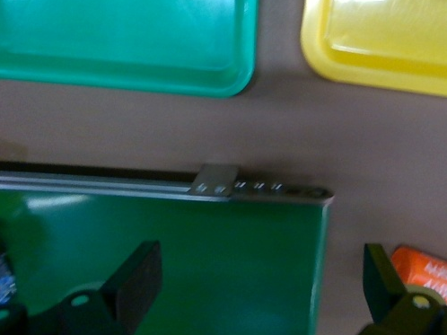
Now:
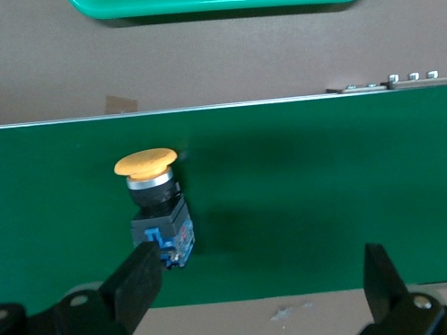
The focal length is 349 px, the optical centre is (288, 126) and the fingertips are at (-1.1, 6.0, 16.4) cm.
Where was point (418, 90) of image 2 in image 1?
[257, 204]
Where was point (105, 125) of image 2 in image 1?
out of view
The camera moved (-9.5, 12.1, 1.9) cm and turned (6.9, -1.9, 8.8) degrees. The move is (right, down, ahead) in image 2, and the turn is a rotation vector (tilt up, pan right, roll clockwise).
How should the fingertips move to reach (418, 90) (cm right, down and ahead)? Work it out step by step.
Same point in image 1: (257, 204)
Lens distortion: small
Without the rotation = (257, 204) rotated by (-6.9, 1.9, -8.8) degrees = (284, 252)
Disparity in y = 252 − 90 = 162 px
Pixels from centre = 252 − 126 = 126 px
Depth = (focal length × move down − pixels from centre × move ahead) / disparity = (349 × 12.1 − 126 × 1.9) / 162 = (4222.9 − 239.4) / 162 = 3983.5 / 162 = 24.6 cm
Right of the camera = (x − centre x) × depth / focal length = (418 − 288) × 24.6 / 349 = 9.2 cm
Down from the camera = (y − centre y) × depth / focal length = (90 − 126) × 24.6 / 349 = -2.5 cm
From the fingertips = (right, down, depth) − fingertips = (9.2, -2.5, 24.6) − (-1.1, 6.0, 16.4) = (10.3, -8.5, 8.2) cm
Between the fingers? no
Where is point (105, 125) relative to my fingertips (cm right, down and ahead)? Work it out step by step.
Same point in image 1: out of view, so can't triangulate
Estimated depth ≈ 24.4 cm
Right of the camera = (x − centre x) × depth / focal length = (105 − 288) × 24.4 / 349 = -12.8 cm
Down from the camera = (y − centre y) × depth / focal length = (125 − 126) × 24.4 / 349 = -0.1 cm
From the fingertips = (right, down, depth) − fingertips = (-12.8, -0.1, 24.4) − (-1.1, 6.0, 16.4) = (-11.7, -6.1, 8.0) cm
Between the fingers? no
